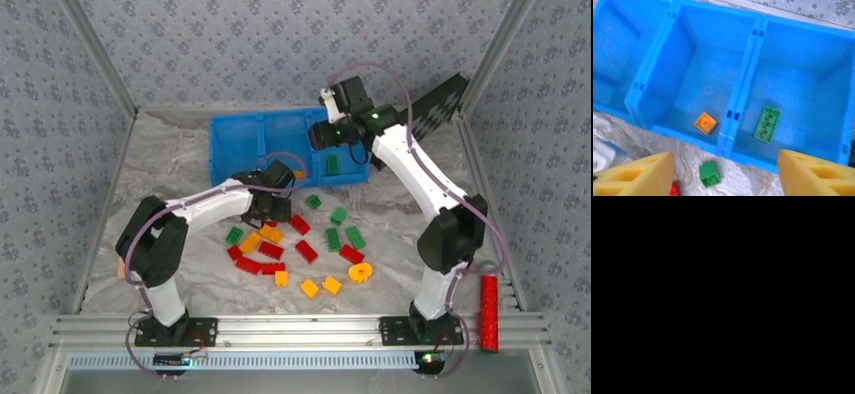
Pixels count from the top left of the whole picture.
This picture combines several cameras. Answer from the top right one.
The loose green brick at [709, 173] lies roughly 217 mm from the fingertips.
